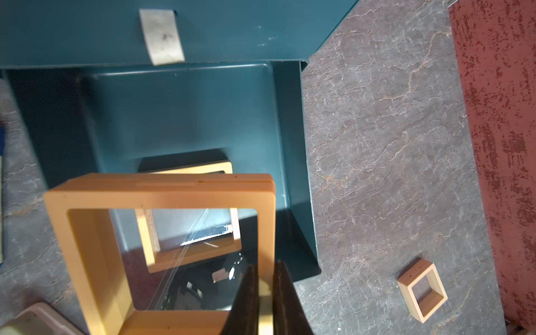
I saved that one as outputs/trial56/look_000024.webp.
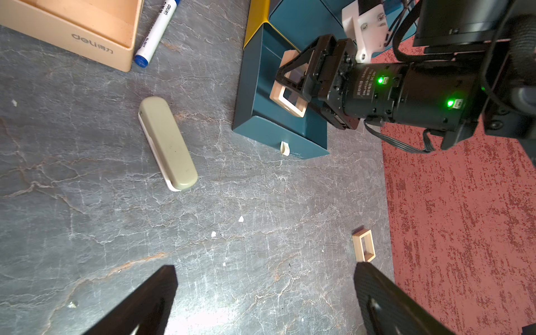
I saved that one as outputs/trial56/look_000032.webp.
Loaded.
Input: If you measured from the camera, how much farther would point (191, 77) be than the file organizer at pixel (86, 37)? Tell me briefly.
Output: It's 10.5 centimeters farther away.
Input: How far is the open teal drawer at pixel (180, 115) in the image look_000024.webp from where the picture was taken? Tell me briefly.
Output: The depth is 18.3 centimeters.
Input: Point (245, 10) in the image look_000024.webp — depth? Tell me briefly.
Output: Its depth is about 8.7 centimeters.
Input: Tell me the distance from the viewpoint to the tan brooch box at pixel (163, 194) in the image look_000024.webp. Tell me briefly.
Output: 7.5 centimeters, roughly.
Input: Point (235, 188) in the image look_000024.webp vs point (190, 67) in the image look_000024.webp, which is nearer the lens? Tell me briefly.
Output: Point (235, 188) in the image look_000024.webp sits closer.
